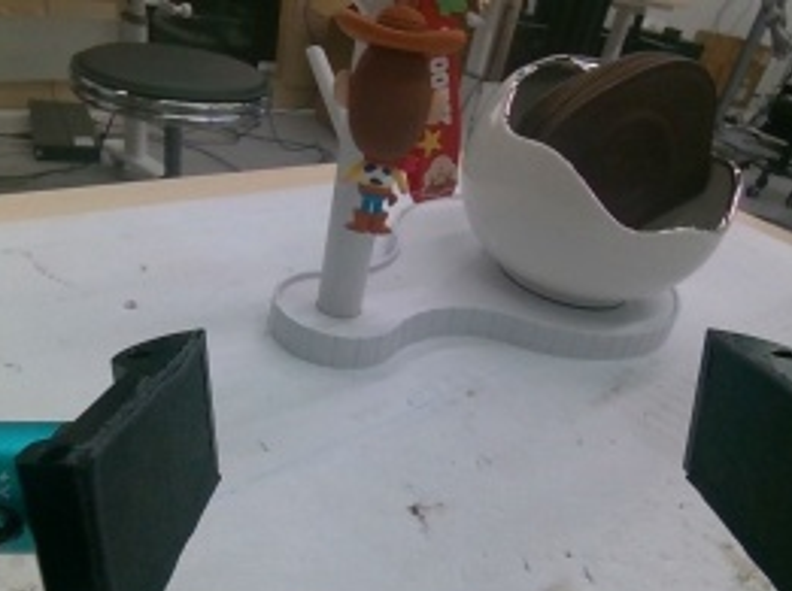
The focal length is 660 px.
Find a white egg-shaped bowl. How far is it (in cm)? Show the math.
Location: (593, 265)
Opposite edges: (483, 118), (691, 271)
Apparent size = √((691 - 483)² + (271 - 118)²) = 258 px
Real size ≈ 12.2 cm
Distance from the camera = focal length × real size / apparent size = 660 × 12.2 / 258 = 31.2 cm
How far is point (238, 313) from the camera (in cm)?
29.6
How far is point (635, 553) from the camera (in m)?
0.224
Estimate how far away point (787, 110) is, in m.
3.174
